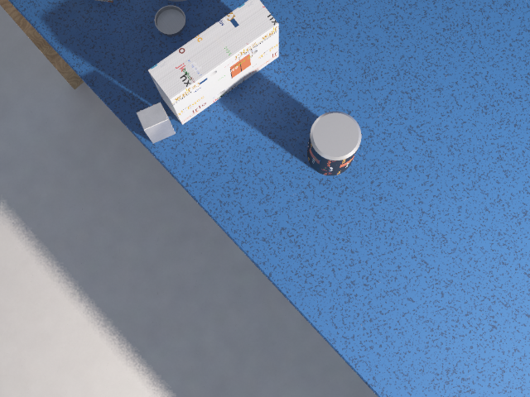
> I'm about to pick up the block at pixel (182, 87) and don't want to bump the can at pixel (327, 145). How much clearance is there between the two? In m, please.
Around 0.145 metres
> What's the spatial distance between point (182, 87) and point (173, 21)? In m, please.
Around 0.202 metres
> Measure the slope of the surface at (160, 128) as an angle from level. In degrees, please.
Around 90°
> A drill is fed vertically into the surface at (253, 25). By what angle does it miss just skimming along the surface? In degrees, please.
Around 90°
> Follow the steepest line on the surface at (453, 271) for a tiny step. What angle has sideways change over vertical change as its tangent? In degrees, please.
Around 90°
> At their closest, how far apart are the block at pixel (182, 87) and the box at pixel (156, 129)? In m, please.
Around 0.011 metres
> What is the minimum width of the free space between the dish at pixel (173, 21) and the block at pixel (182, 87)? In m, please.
Around 0.073 metres
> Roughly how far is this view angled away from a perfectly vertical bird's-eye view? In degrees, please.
Around 11°
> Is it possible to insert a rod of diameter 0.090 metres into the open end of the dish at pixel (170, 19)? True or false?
False
